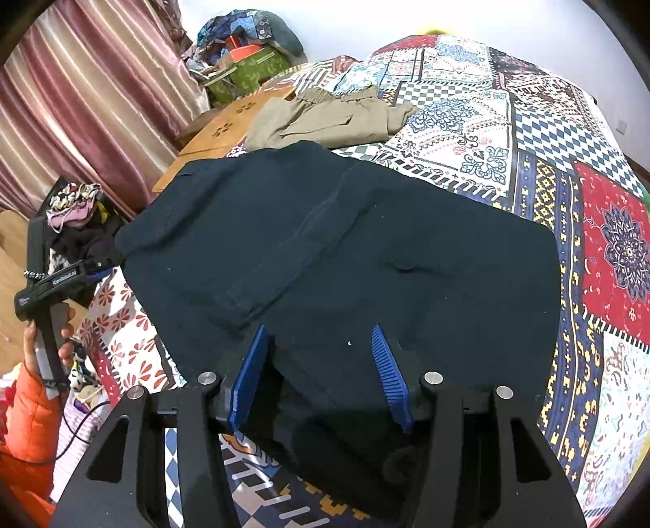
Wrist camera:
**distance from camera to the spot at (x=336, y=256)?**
about 6.2 inches

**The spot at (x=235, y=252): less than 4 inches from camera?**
no

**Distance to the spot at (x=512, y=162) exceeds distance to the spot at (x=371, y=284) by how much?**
about 2.1 inches

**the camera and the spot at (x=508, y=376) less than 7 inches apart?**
yes

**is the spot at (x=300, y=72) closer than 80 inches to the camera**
yes

